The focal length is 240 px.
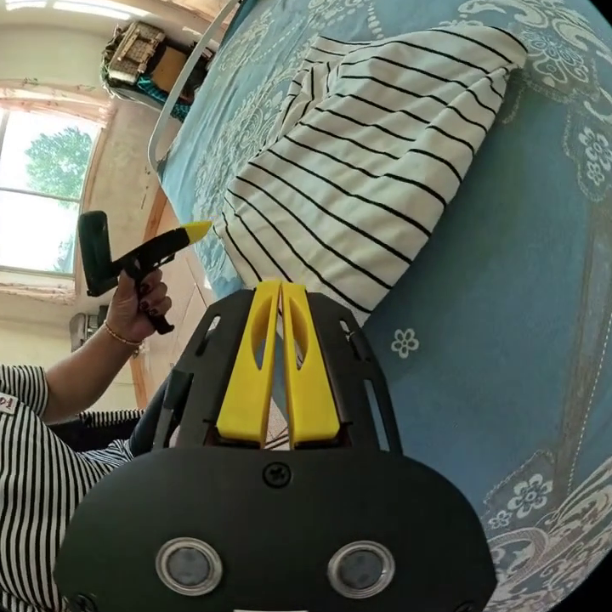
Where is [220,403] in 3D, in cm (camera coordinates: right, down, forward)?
(-2.5, 2.9, 6.5)

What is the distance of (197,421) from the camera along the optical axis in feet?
0.19

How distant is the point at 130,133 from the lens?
1.78m

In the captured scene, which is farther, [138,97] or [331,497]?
[138,97]

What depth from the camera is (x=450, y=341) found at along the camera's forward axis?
0.508 ft

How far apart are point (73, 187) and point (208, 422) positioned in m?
3.69

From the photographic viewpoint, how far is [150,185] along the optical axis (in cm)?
237.9

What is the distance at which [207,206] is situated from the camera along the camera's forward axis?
42.6 cm

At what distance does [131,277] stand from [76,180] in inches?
132.88

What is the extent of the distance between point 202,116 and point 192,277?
5.113 feet

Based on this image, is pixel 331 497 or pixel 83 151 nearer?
pixel 331 497

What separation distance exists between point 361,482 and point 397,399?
0.14m

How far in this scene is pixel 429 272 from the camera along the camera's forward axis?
0.17 meters

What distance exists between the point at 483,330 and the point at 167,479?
0.18m

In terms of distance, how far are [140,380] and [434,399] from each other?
3991 mm

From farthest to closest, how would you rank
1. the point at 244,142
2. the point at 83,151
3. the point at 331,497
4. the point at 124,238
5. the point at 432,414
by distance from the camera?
the point at 124,238 → the point at 83,151 → the point at 244,142 → the point at 432,414 → the point at 331,497

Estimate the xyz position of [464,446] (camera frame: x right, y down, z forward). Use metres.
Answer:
(0.116, 0.100, 0.135)

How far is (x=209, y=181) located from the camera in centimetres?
43.6

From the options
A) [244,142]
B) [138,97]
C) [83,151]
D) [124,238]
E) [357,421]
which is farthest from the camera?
[124,238]

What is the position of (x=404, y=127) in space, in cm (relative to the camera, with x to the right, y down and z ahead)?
(9.1, -15.1, 16.4)

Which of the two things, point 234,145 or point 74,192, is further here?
point 74,192

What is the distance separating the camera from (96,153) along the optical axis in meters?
1.68

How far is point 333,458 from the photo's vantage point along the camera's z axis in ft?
0.17
